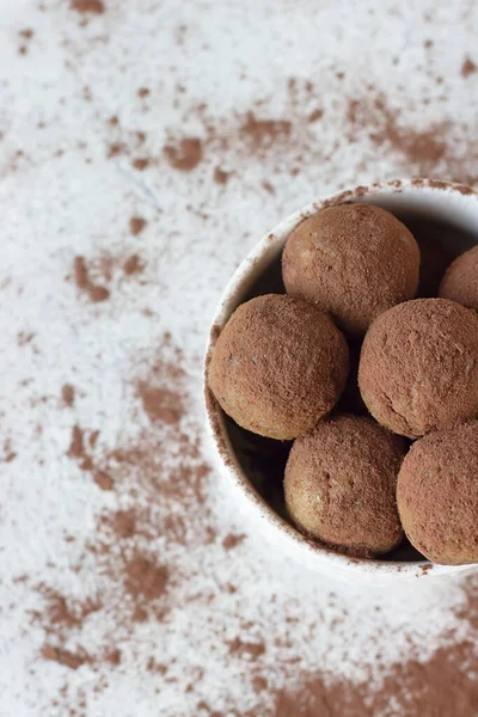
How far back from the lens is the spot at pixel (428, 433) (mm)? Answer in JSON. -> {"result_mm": 248}
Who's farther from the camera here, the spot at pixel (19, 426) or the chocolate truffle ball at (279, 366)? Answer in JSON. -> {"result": "spot at pixel (19, 426)"}
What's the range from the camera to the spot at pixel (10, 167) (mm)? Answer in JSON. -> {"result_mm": 347}
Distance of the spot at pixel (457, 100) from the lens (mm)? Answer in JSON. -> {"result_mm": 338}
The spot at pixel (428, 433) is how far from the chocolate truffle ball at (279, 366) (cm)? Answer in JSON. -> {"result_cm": 3.6}
